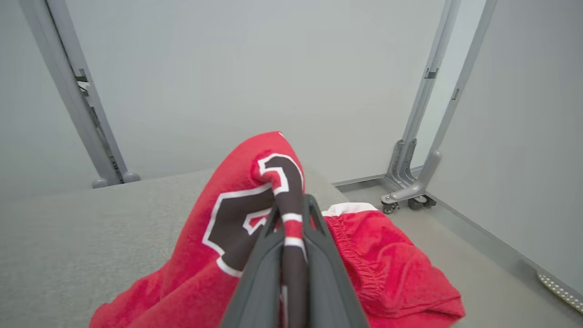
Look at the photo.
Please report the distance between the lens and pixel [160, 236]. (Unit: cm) 26.1
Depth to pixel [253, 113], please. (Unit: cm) 62.3
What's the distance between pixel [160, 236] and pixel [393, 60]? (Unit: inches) 30.2
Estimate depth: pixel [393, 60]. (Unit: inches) 26.9
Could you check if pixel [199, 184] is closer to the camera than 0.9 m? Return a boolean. True
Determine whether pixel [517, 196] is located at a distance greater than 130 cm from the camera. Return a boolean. False
